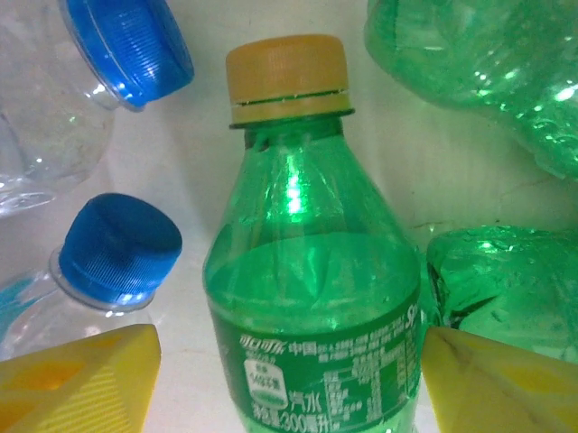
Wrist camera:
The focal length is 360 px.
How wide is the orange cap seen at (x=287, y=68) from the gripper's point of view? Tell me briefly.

Around 1.7 centimeters, I'd say.

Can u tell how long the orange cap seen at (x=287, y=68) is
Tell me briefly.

2.9 centimeters, roughly.

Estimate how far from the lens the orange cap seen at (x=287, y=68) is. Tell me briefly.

7.7 centimeters or so.

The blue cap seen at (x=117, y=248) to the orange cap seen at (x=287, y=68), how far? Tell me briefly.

Approximately 6.6 centimeters.

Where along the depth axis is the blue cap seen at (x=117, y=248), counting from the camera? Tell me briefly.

I'd say 9.8 centimeters.

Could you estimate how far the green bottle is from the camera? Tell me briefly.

Around 7.7 centimeters.

